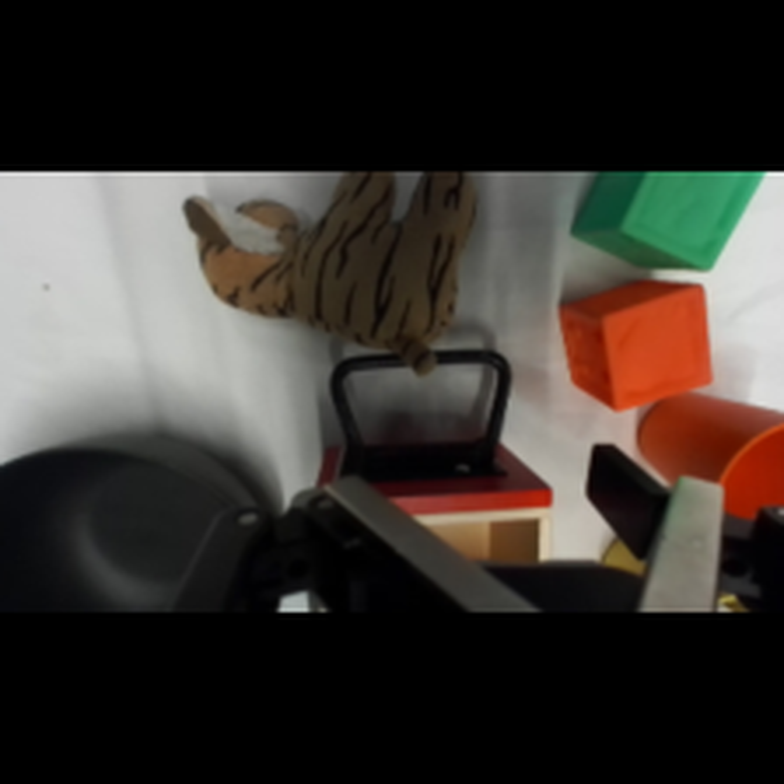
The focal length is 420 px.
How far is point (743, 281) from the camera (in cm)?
27.7
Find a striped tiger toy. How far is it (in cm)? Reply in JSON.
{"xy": [341, 264], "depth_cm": 19.8}
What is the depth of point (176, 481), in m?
0.287
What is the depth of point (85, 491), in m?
0.281
